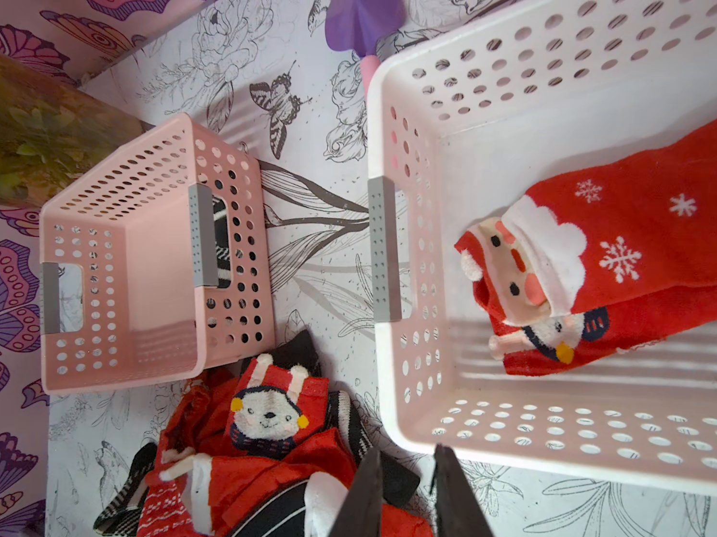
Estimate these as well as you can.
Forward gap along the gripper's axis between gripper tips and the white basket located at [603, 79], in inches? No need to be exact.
about 7 inches
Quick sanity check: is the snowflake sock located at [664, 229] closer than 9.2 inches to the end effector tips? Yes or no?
yes
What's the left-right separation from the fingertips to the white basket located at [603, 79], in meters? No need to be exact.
right: 0.12 meters
